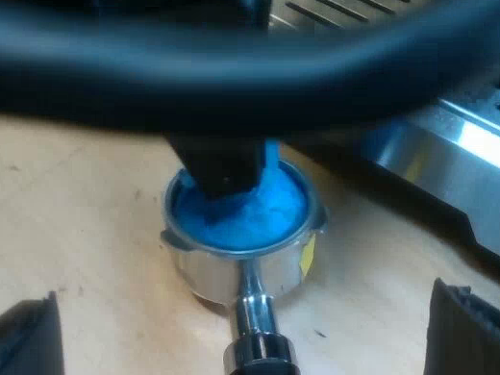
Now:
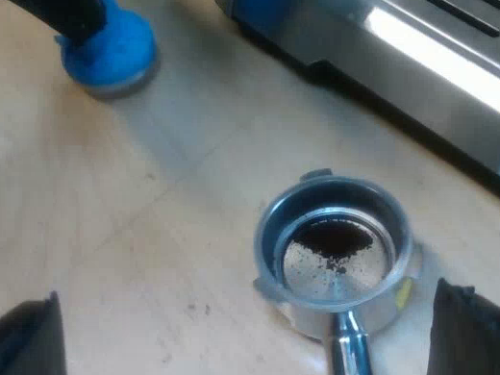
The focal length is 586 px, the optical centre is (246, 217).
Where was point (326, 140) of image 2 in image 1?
hidden
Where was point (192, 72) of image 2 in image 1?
hidden
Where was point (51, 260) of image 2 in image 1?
out of view
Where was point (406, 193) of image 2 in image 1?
hidden
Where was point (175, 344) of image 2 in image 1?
hidden
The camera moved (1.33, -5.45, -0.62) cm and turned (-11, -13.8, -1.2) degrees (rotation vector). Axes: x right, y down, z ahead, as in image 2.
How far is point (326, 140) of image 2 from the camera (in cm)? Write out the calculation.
Match in image 1: hidden, so can't triangulate
Estimated depth ≈ 29.5 cm
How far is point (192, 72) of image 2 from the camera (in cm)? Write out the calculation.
Match in image 1: hidden, so can't triangulate
Estimated depth ≈ 32.7 cm
